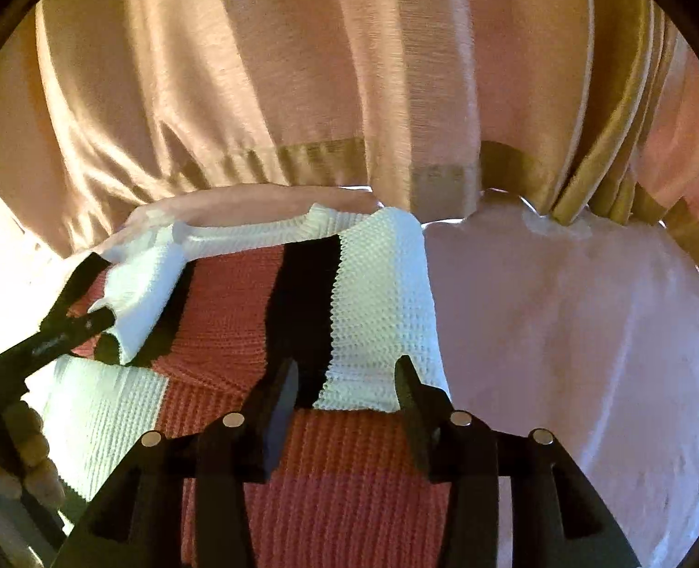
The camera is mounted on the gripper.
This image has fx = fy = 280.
Query: Depth of the spot at pixel <483, 147> minus depth of the spot at pixel <428, 405> in inches?
Result: approximately 6.4 inches
Query: Could you figure out which of the spot at pixel <182, 324> and the spot at pixel <436, 531> is farther away?
Result: the spot at pixel <182, 324>
Query: How far is the spot at pixel <436, 520> from where the picture was taken in inches?
Result: approximately 4.4 inches
Query: Tell me whether the spot at pixel <407, 309> is closer to the camera than the spot at pixel <287, 467>. Return a boolean.
Result: false
Query: Give me the direct distance from the spot at pixel <483, 147> to the spot at pixel <407, 309>. I need it in inches.
Result: approximately 7.7 inches
